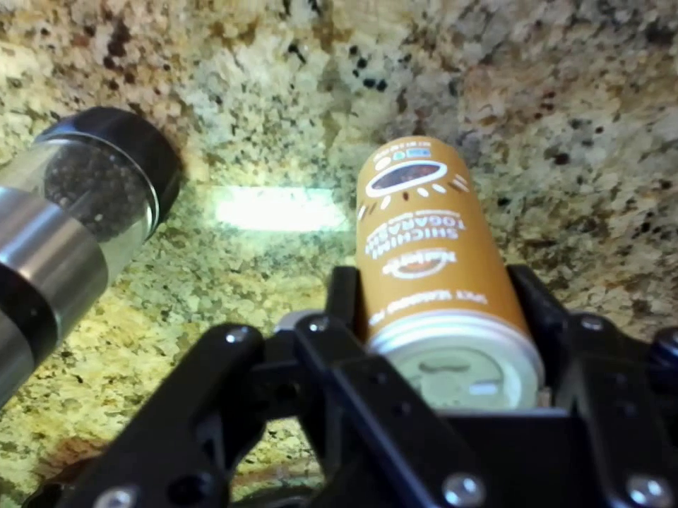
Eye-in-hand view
- Give me the depth of the brown can near column 436, row 243. No need to be exact. Don't use digits.
- fifteen centimetres
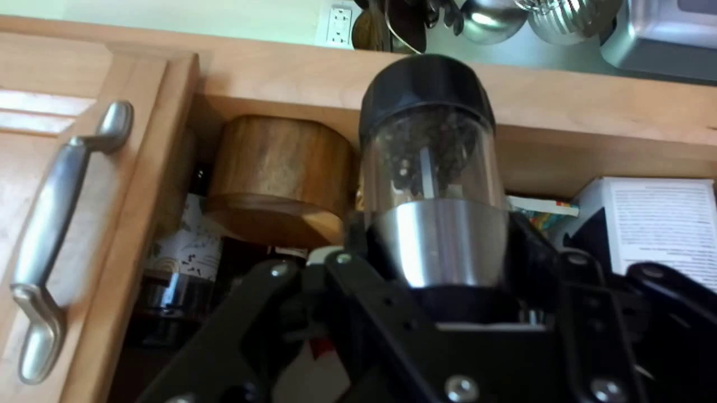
- Give me the depth of point column 134, row 265. No need to be exact. Don't use digits.
- eighteen centimetres
